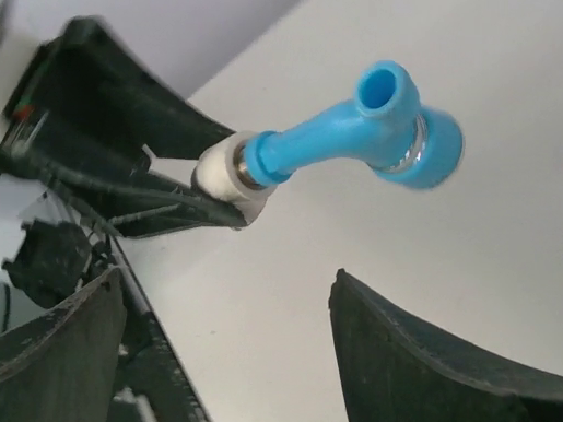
1. depth of the spot at pixel x=48, y=47
~230 millimetres
2. Is the spot at pixel x=314, y=83 more distant from the camera than 300 millimetres? Yes or no?
Yes
3. What's the distance to the spot at pixel x=235, y=11 from the camera position?
~800 millimetres
4. Q: distance between the spot at pixel x=235, y=11 and the spot at pixel x=327, y=61?
~219 millimetres
5. Distance of the spot at pixel x=182, y=300 from camera < 1000 millimetres? Yes or no?
Yes
6. Check whether the distance from the camera to the spot at pixel x=327, y=61 is below 1200 millimetres. Yes or no?
Yes
